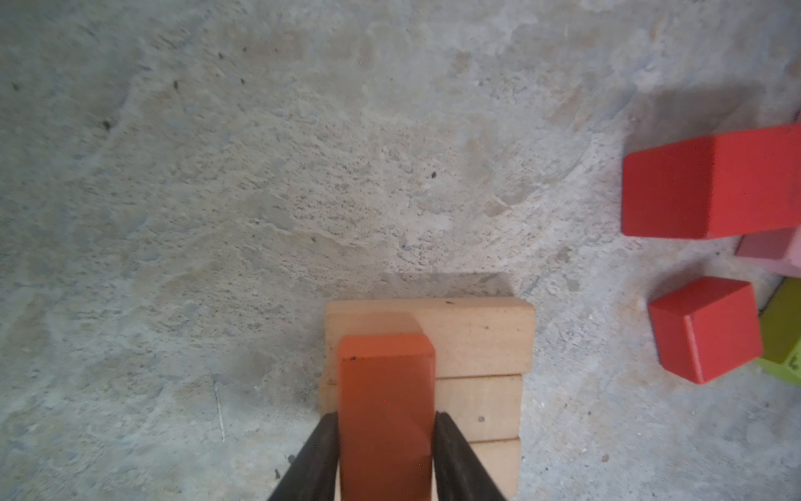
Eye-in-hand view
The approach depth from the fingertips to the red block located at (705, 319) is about 2.4 centimetres.
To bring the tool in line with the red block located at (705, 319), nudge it right.
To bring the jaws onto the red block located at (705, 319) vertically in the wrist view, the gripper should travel 2.3 centimetres up.
